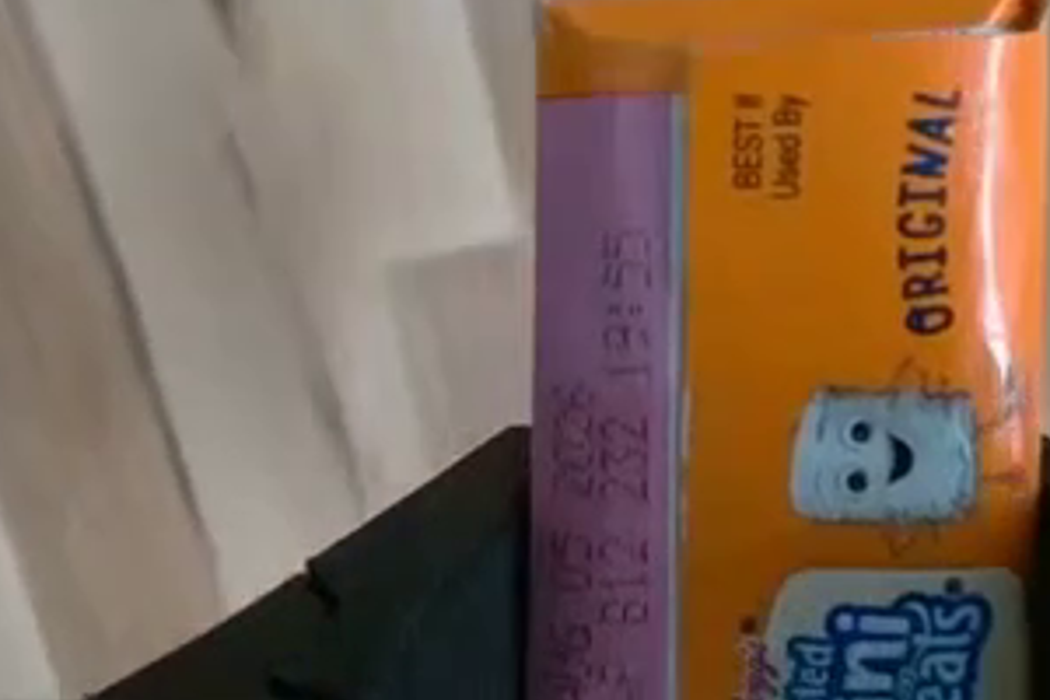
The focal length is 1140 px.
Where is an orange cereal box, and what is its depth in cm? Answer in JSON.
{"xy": [792, 127], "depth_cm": 8.4}
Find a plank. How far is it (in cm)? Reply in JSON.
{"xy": [29, 302], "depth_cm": 25.6}
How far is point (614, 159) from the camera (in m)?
0.085
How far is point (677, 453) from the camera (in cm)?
8.6
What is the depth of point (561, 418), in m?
0.087
